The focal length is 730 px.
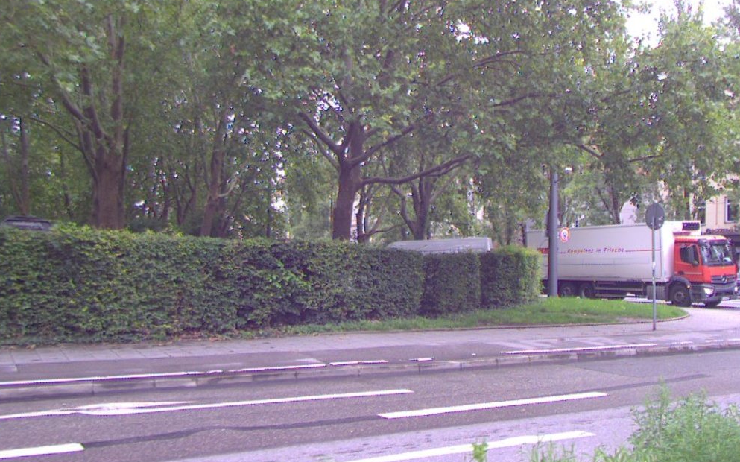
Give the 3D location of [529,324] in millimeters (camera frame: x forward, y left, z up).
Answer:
(16163, -3559, -2001)

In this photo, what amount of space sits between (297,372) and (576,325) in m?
8.36

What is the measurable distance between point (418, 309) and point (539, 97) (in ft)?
20.0

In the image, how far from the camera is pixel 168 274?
1317cm

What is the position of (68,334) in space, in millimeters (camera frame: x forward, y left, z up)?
(12093, 4920, -1621)

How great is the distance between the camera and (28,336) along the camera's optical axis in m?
11.7

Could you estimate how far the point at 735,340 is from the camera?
1509 cm

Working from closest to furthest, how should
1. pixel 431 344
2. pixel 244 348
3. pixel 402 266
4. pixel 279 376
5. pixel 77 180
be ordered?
pixel 279 376
pixel 244 348
pixel 431 344
pixel 402 266
pixel 77 180

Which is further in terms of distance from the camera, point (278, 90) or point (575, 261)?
point (575, 261)

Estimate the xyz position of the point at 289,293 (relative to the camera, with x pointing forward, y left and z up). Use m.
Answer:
(14.81, 1.61, -1.21)

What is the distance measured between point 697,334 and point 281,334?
861cm

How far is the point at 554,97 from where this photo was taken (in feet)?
55.0

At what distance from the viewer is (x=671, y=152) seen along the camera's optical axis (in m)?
16.0

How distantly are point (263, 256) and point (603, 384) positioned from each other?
729cm

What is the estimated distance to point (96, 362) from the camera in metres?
9.84

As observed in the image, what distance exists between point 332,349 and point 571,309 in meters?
9.26

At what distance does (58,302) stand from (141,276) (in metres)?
1.39

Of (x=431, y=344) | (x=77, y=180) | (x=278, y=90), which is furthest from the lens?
(x=77, y=180)

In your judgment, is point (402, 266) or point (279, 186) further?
point (279, 186)

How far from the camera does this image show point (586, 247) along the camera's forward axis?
36.1 meters

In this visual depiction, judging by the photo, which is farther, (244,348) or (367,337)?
(367,337)

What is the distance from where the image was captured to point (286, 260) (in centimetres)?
1449

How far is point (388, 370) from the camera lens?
1064 cm
